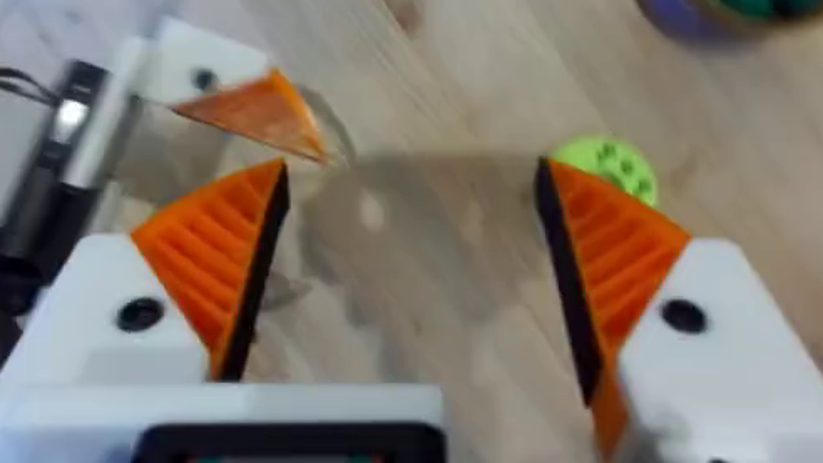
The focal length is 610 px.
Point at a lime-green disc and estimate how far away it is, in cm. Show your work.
Pixel: (604, 156)
Opposite edges: (570, 141), (656, 183)
Apparent span = √((656 − 570)² + (183 − 141)²) = 96 px
Physical span ≈ 7.1 cm
Distance from the camera = focal length × physical span / apparent span = 610 × 7.1 / 96 = 45.1 cm
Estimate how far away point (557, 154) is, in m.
0.466
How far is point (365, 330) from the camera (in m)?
0.466
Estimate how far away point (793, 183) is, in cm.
48.5
